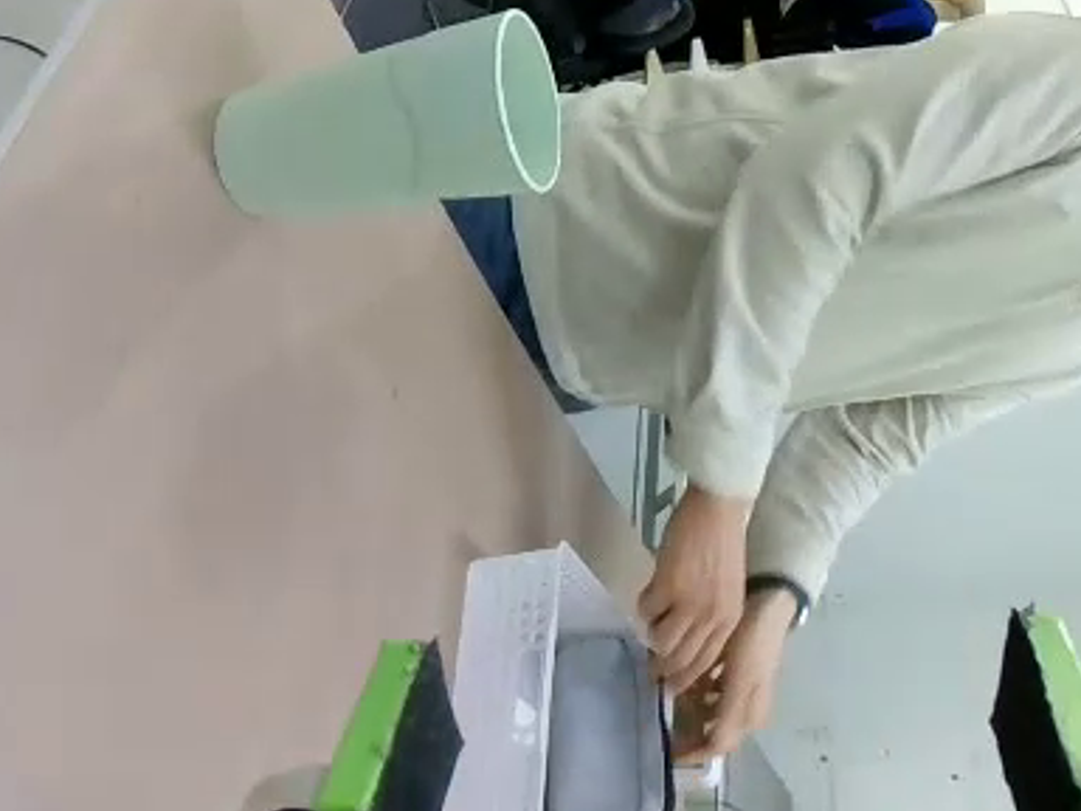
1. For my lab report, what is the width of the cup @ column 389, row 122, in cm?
7.4cm
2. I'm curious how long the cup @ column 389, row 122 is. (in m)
0.174m
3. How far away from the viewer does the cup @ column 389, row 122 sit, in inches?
17.4in
